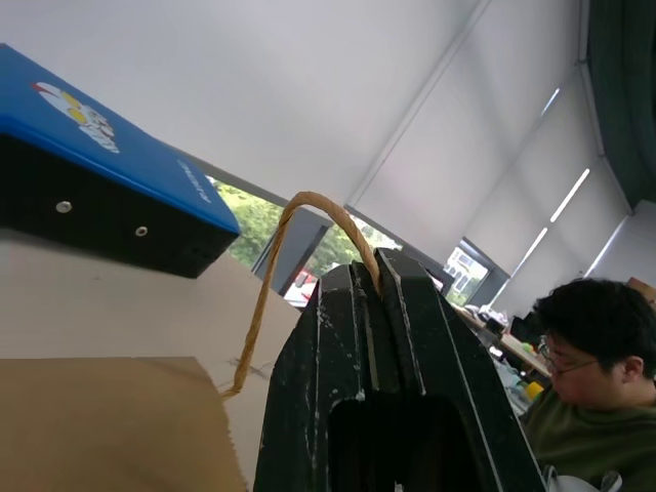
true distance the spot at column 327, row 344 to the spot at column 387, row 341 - 1.0 centimeters.
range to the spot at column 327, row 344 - 6.2 centimeters.
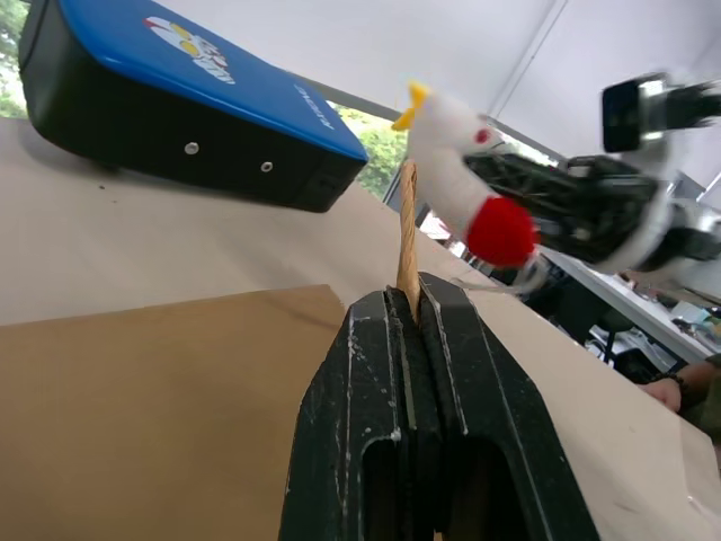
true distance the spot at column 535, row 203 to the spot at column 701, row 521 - 39.2 centimeters.
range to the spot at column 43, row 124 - 36.3 centimeters.
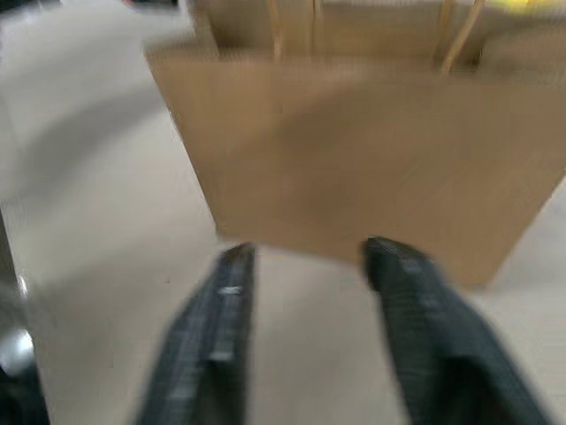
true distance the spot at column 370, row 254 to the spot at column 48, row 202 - 33.2 centimeters.
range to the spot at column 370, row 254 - 9.3 centimeters.
